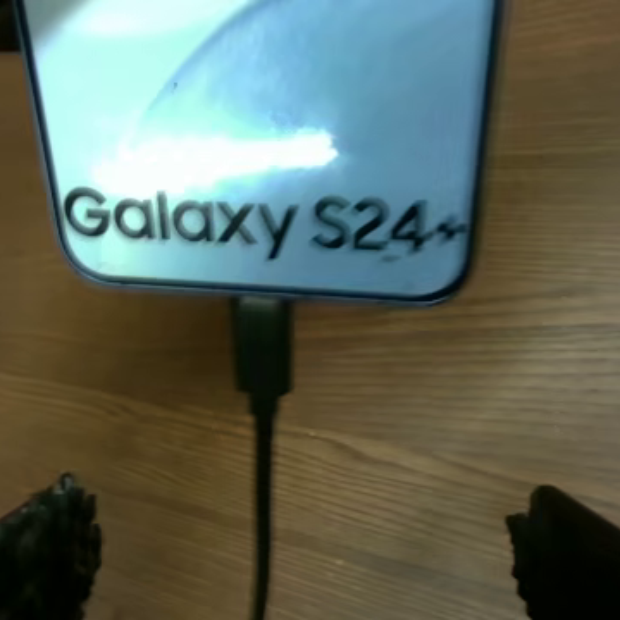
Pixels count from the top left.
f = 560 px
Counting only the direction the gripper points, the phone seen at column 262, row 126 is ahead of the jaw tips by 0.8 inches.
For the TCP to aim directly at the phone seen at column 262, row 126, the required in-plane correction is 0.3 inches to the left and 2.4 inches up.
